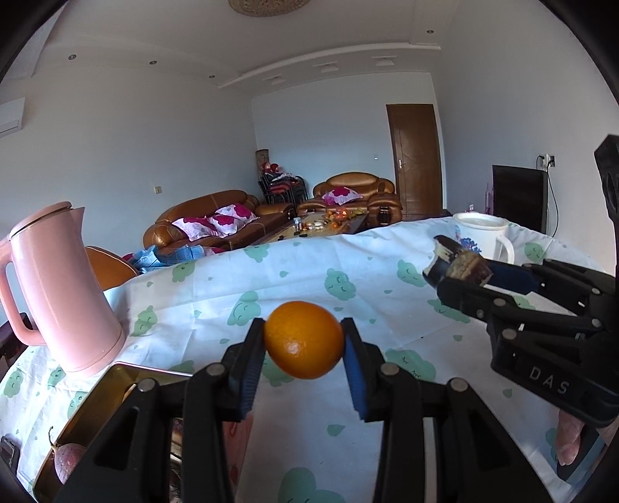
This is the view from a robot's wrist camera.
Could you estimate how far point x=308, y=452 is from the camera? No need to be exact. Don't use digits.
thirteen centimetres
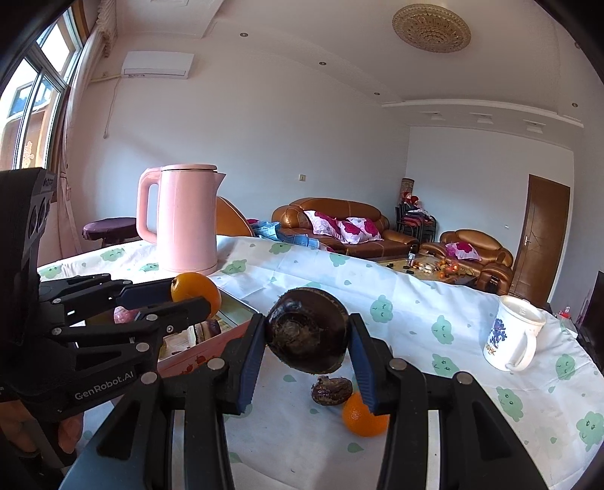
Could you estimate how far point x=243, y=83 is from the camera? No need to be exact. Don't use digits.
two hundred nine centimetres
